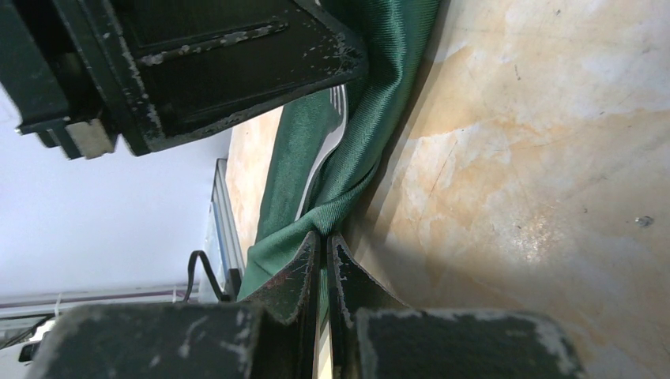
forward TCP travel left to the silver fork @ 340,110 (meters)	0.038
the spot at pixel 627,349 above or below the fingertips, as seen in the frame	below
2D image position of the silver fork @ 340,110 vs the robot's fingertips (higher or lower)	higher
